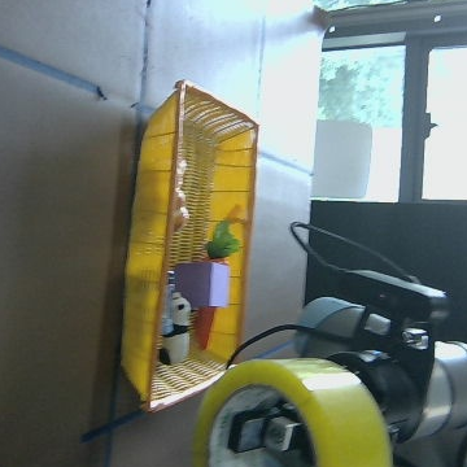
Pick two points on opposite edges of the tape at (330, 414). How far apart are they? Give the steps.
Physical size ≈ 12.7 cm
Edges: (195, 431), (385, 431)
Apparent size = 385 − 195 = 190 px
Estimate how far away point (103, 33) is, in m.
0.697
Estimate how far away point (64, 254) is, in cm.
64.1
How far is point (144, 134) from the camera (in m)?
0.782
